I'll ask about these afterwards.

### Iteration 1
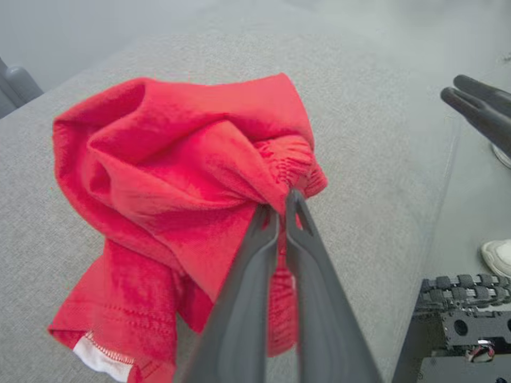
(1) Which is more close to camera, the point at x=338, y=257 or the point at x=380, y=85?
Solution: The point at x=338, y=257.
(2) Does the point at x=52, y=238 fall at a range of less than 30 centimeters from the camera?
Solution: yes

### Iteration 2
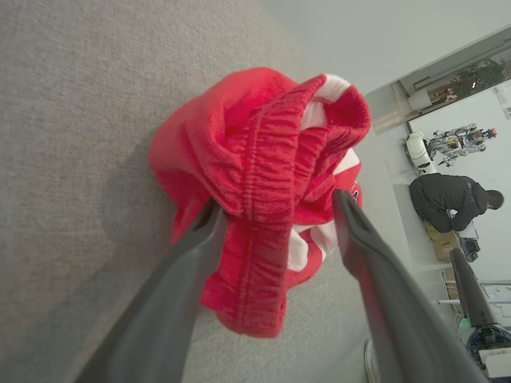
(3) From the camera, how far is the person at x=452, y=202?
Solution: Estimated at 215.1 centimeters.

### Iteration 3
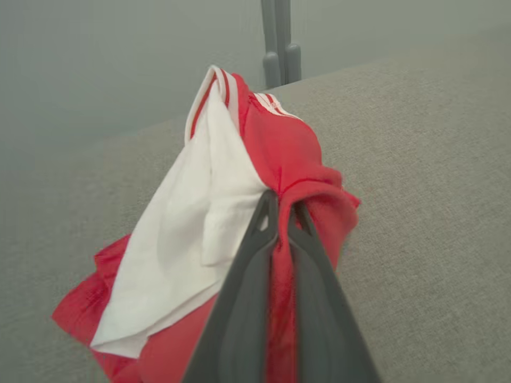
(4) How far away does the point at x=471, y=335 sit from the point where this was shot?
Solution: 16.5 centimeters or so.
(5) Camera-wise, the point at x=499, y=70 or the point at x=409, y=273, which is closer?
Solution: The point at x=409, y=273, I think.
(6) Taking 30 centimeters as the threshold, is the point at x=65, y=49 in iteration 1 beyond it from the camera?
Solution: yes
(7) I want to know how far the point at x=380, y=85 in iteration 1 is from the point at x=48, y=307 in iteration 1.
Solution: Around 42.2 centimeters, point to point.
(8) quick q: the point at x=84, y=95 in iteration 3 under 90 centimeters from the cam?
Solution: yes
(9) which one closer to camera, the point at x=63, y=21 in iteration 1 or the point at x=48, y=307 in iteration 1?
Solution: The point at x=48, y=307 in iteration 1 is nearer.
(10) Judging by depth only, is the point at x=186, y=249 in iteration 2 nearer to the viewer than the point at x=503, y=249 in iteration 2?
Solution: yes
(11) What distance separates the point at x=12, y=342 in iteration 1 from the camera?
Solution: Its depth is about 17.6 centimeters.
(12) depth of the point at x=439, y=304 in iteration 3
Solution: Somewhere near 17.5 centimeters.
